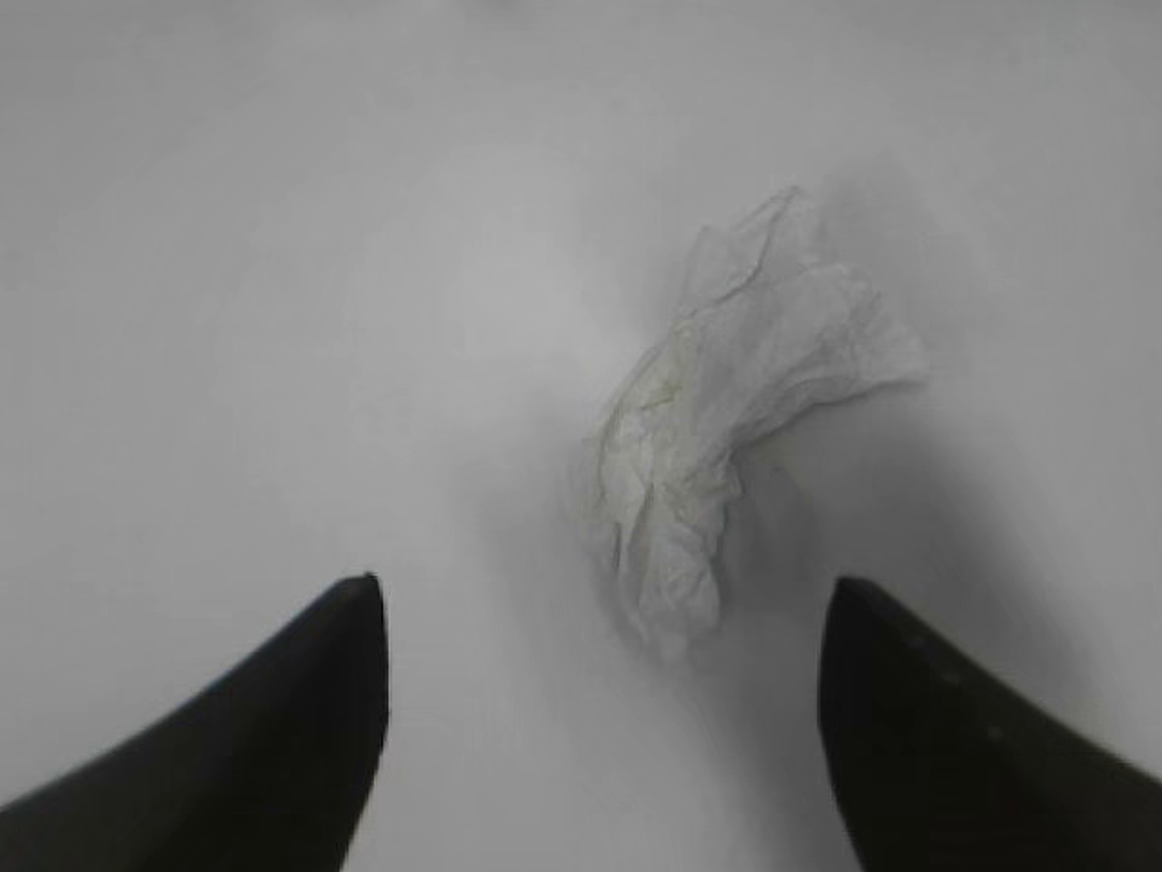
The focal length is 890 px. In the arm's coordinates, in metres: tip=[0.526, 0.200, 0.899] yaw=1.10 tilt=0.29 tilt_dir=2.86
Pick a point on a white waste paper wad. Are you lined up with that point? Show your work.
White waste paper wad: pixel (776, 335)
Going straight down, the gripper lands at: (622, 491)
Error right in the image ≈ 0.040 m
Error up in the image ≈ 0.044 m
Image right, in the arm's axes = (cos(yaw), sin(yaw)) = (cos(1.10), sin(1.10)) = (0.454, 0.891)
Image up, in the arm's axes = (-sin(yaw), cos(yaw)) = (-0.891, 0.454)
Move = error right · image right + error up · image up = 0.040 · (0.454, 0.891) + 0.044 · (-0.891, 0.454) = (-0.021, 0.056) m
Target = tip + move = (0.526, 0.200) + (-0.021, 0.056) = (0.505, 0.256) m
Distance to move = √((-0.021)² + 0.056²) = 0.060 m
Lined up (within 0.02 m)? 0.060 ≥ 0.02, so no
